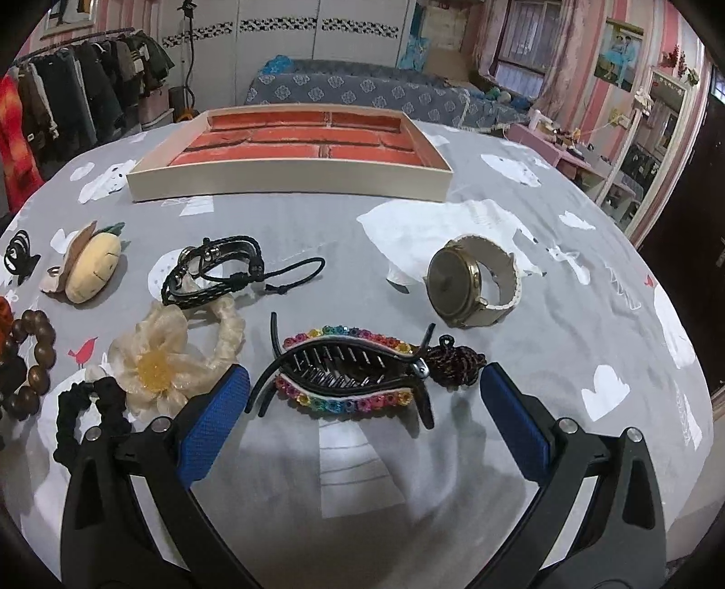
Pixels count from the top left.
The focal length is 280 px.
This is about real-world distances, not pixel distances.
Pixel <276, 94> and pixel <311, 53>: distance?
Roughly 2.087 m

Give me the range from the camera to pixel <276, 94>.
Roughly 1.171 m

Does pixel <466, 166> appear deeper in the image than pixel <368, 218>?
Yes

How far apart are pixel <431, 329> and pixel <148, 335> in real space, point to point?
Roughly 0.151 m

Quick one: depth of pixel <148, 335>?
Roughly 0.100 m

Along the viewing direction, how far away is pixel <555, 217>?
Roughly 0.287 m

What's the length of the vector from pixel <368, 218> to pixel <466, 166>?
Roughly 0.206 m

